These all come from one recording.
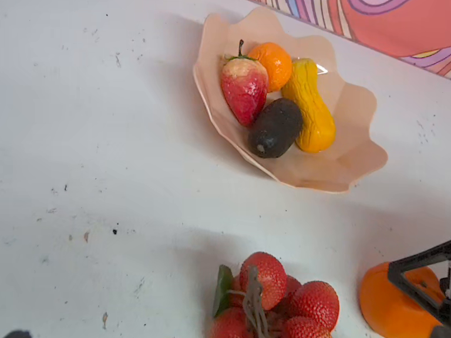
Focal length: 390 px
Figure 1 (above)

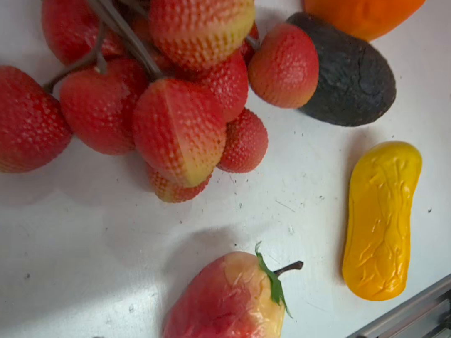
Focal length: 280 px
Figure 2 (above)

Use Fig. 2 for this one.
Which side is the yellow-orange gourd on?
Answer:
right
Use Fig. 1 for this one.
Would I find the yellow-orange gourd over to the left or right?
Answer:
right
